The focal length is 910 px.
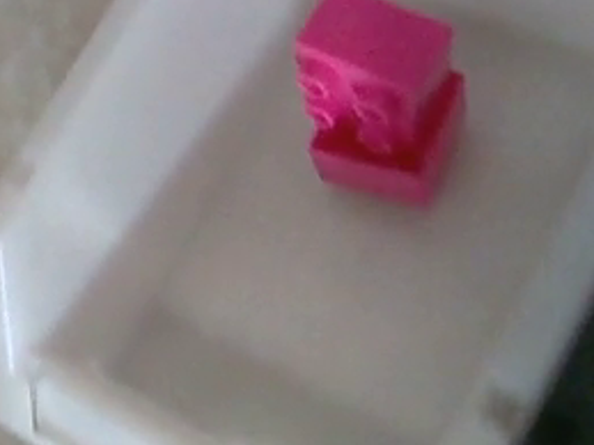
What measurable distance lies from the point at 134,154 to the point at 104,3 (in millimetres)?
107

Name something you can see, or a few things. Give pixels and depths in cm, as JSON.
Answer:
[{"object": "white tray", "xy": [97, 193], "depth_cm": 21.9}]

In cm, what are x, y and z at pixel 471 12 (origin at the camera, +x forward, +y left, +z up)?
(27.4, -4.8, 5.9)

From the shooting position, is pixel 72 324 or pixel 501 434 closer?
pixel 501 434

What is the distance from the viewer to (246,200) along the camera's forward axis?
10.67 inches

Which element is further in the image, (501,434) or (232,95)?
(232,95)

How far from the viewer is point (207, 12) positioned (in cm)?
23.1

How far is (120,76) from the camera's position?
0.210 m

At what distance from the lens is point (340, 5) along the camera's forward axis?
22.2cm

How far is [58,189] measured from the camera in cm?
20.6

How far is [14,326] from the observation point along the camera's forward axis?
0.210 metres

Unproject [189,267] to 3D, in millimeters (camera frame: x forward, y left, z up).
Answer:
(267, 32, -13)

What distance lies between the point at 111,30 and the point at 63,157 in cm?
3.2

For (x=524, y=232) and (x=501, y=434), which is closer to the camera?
(x=501, y=434)

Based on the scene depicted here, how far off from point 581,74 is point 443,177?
0.046 m

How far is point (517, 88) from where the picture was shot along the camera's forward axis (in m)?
0.266

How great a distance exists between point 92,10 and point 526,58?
5.64 inches

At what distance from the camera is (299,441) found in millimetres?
242
